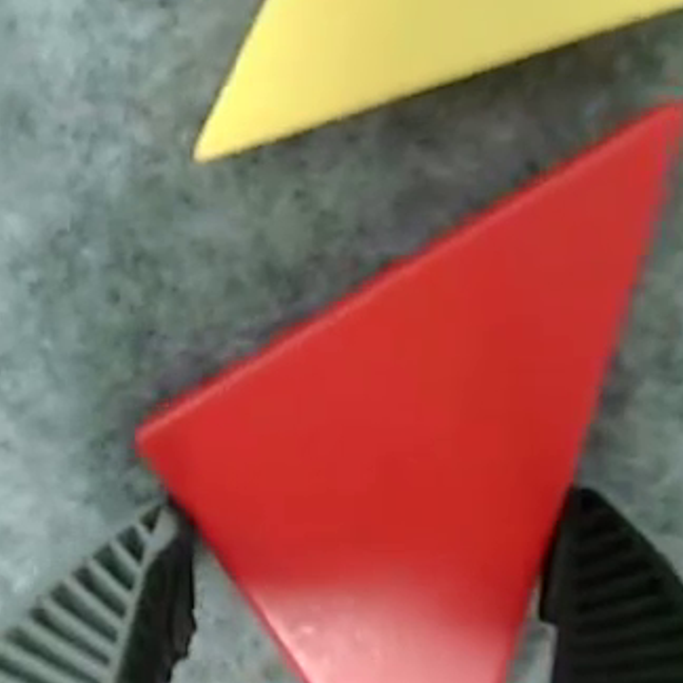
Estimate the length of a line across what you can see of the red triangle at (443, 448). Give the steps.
Physical span ≈ 4.5 cm
Edge pixels: (222, 376), (566, 489)
Apparent span = √((566 - 222)² + (489 - 376)²) = 362 px
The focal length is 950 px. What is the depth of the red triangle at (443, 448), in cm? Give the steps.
Distance = focal length × physical span / apparent span = 950 × 4.5 / 362 = 11.8 cm
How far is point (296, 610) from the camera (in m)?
0.12
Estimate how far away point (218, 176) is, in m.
0.12
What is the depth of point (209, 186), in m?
0.12
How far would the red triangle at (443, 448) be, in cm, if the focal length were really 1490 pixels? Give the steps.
Distance = focal length × physical span / apparent span = 1490 × 4.5 / 362 = 18.5 cm
